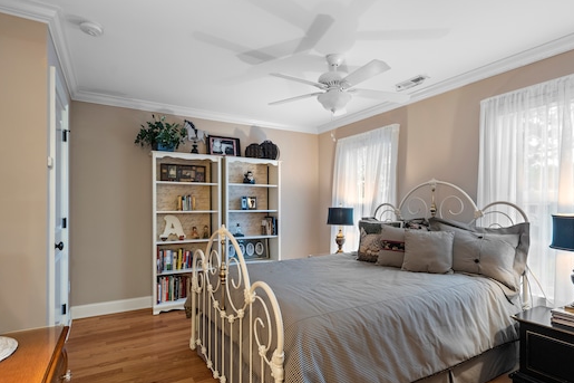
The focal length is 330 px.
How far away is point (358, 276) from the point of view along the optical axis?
251 cm

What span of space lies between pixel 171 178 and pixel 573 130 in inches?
166

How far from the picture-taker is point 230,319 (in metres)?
2.01

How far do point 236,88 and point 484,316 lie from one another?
10.5ft

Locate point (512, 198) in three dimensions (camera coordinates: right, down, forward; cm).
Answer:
(204, 6, 291)

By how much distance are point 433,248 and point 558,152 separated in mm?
1258

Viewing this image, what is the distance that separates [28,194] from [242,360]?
173cm

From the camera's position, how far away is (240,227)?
495 centimetres

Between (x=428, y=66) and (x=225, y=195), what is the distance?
285 centimetres

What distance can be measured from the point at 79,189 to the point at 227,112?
2083mm

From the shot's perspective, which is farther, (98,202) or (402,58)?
(98,202)

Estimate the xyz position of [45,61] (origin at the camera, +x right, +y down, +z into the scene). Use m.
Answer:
(-1.60, -0.85, 2.24)

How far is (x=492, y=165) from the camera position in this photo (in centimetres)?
306

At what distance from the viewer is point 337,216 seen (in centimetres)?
436

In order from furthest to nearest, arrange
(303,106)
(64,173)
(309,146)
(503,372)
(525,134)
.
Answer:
(309,146)
(303,106)
(64,173)
(525,134)
(503,372)

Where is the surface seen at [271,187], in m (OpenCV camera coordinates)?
(-0.23, -0.06, 4.95)

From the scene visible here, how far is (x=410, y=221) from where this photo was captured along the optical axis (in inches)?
135

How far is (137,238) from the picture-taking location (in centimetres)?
415

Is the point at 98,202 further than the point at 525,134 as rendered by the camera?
Yes

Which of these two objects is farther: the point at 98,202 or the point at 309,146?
the point at 309,146

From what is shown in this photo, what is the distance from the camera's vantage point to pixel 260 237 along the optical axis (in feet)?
15.8

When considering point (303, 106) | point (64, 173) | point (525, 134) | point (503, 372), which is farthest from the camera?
point (303, 106)

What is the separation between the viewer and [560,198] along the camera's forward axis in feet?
8.45
